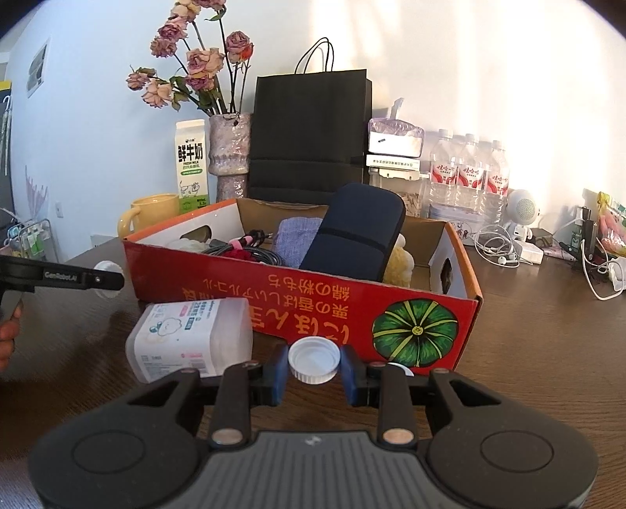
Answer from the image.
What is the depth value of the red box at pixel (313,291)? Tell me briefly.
19.9 centimeters or so.
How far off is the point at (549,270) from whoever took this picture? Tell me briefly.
About 42.3 centimeters.
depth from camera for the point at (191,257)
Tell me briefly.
Depth: 22.3 centimeters.
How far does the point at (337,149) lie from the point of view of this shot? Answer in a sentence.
That's 53.4 centimeters.
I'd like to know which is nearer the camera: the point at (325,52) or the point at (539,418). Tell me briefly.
The point at (539,418), I think.
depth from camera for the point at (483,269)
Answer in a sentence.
That's 40.1 centimeters.
